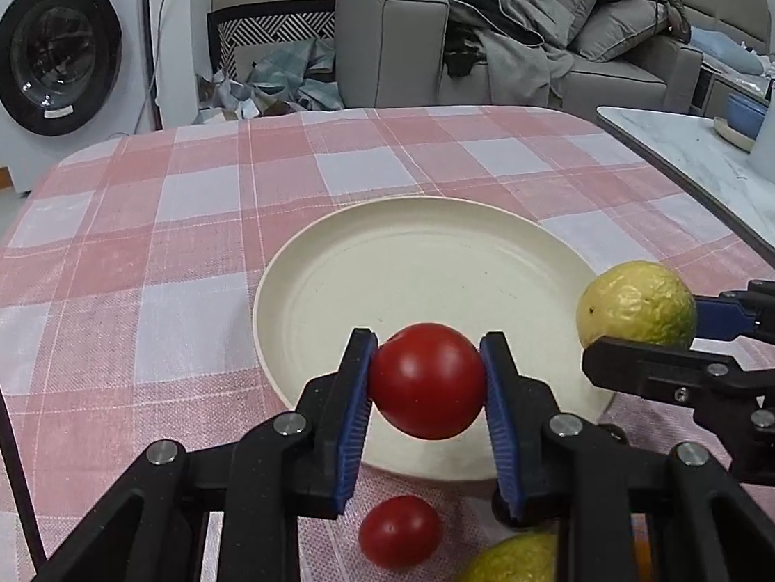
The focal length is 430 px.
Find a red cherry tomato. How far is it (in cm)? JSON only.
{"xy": [429, 372], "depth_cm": 10.1}
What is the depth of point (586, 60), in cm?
141.6
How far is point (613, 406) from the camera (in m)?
0.202
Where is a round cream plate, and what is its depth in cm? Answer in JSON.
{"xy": [387, 264], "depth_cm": 26.9}
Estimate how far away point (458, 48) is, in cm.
111.0
